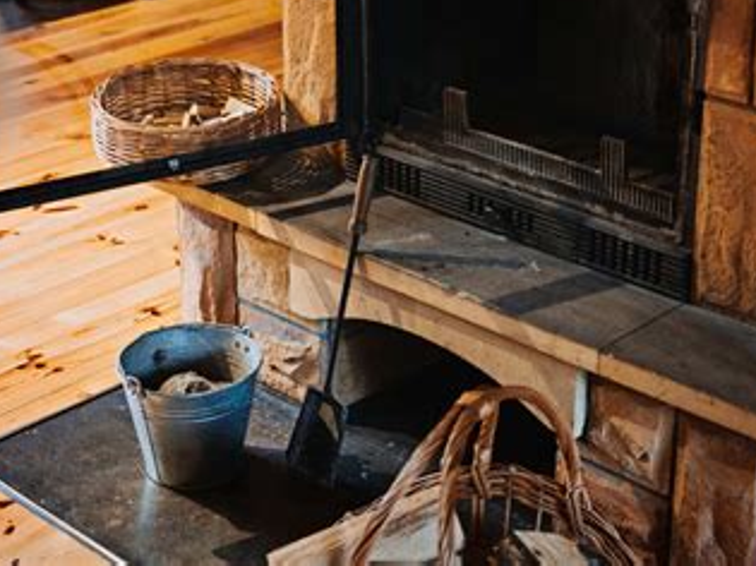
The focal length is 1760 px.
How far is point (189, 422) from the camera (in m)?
2.79
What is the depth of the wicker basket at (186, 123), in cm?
321.0
